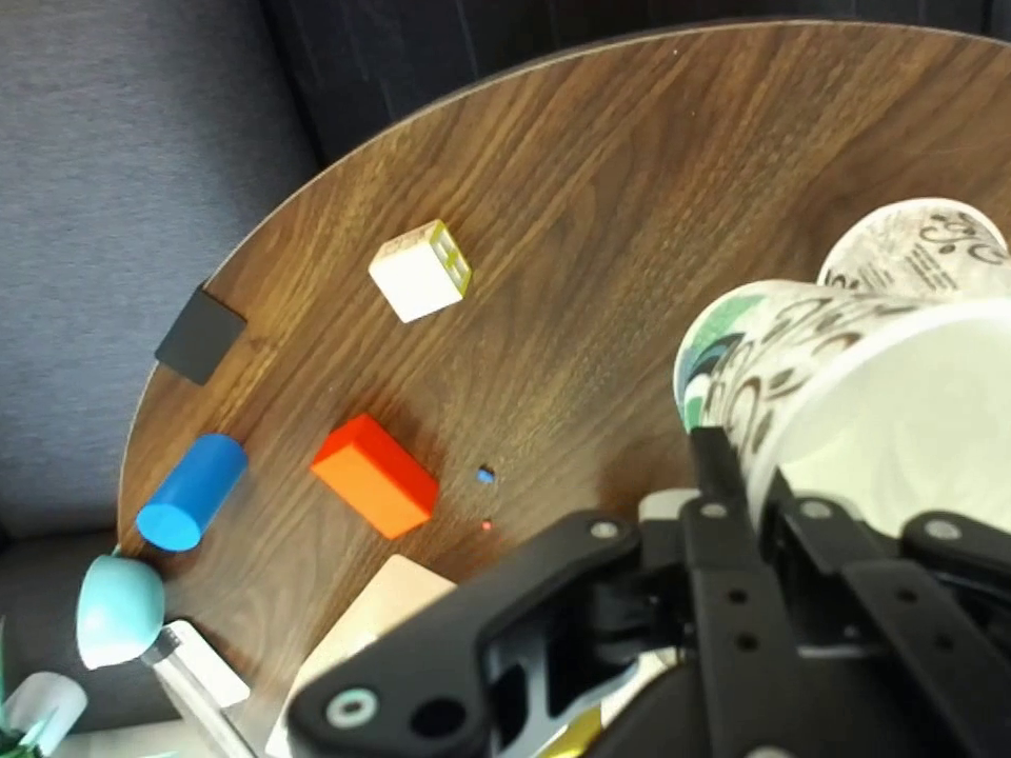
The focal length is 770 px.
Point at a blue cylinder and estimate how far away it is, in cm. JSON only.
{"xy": [192, 491], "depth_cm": 38.0}
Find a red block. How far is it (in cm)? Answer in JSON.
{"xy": [374, 476], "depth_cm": 38.9}
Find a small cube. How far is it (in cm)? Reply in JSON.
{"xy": [423, 272], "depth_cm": 33.2}
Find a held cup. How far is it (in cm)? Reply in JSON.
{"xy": [1005, 441], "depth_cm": 18.7}
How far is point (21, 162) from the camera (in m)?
0.964
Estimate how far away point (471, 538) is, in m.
0.454
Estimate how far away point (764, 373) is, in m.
0.166
